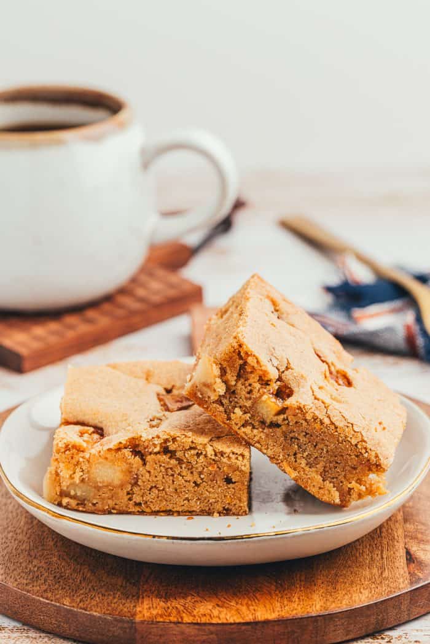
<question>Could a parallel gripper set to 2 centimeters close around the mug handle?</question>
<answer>no</answer>
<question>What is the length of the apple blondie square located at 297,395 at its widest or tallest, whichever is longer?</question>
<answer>roughly 7.4 centimeters</answer>
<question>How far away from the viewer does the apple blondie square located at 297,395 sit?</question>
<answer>roughly 41.7 centimeters</answer>
